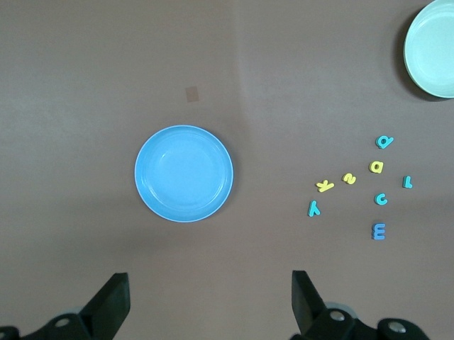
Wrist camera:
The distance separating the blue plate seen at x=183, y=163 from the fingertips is 42.2cm.
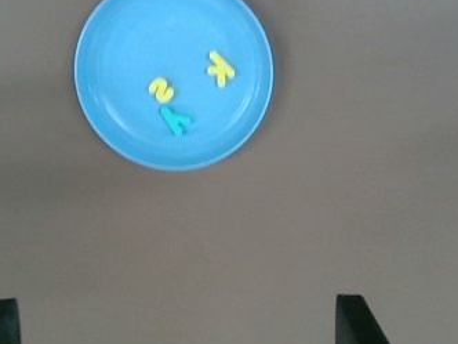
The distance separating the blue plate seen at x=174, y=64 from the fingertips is 39.9cm.
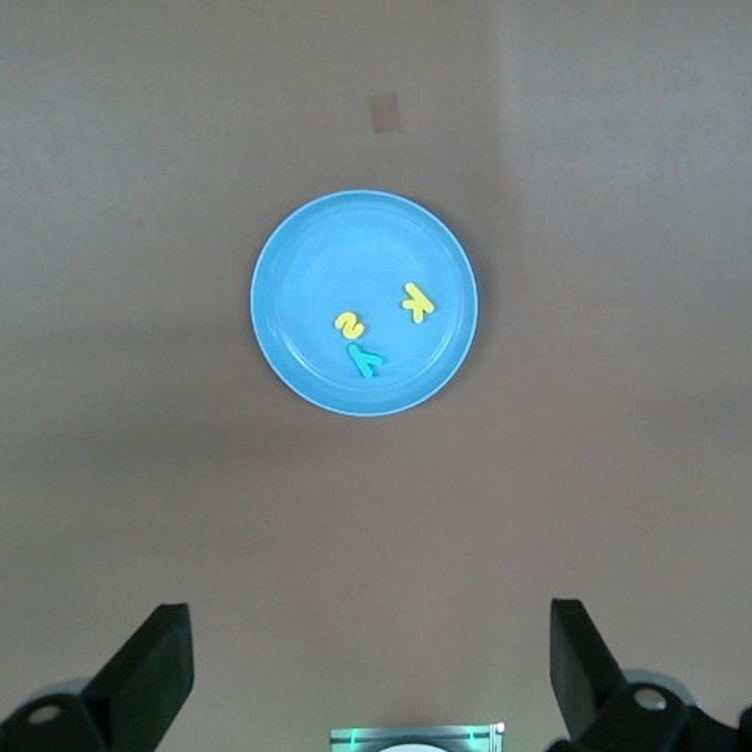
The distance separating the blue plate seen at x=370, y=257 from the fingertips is 41.0cm.
